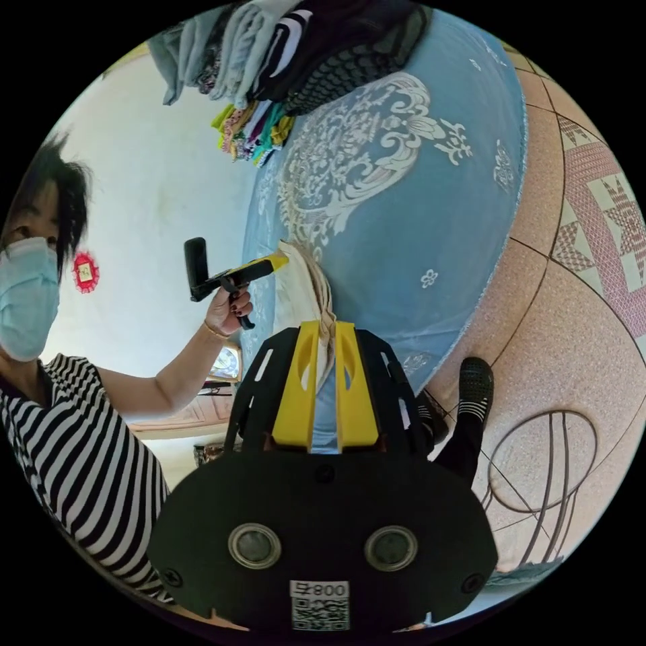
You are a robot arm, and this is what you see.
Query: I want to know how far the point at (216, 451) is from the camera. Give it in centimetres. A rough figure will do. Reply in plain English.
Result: It's roughly 172 cm from the lens.
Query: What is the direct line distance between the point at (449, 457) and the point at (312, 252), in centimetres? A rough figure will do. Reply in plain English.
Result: roughly 67 cm
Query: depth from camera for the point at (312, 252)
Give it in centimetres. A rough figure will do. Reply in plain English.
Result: It's roughly 32 cm from the lens.
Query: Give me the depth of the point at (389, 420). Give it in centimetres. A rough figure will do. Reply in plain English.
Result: 6 cm, roughly.
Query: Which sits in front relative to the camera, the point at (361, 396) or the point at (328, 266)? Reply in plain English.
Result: The point at (361, 396), I think.
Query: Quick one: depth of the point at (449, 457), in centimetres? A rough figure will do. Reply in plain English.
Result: 42 cm.
